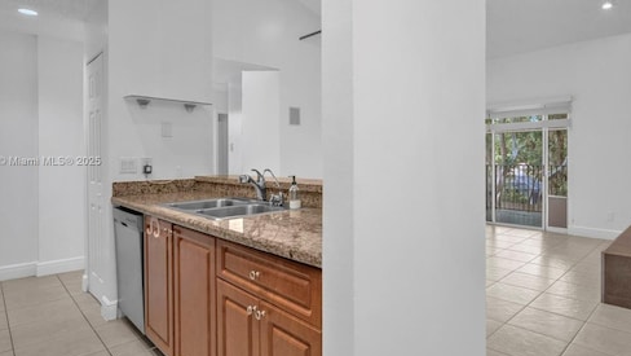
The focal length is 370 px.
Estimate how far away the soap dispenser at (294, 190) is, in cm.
226.8
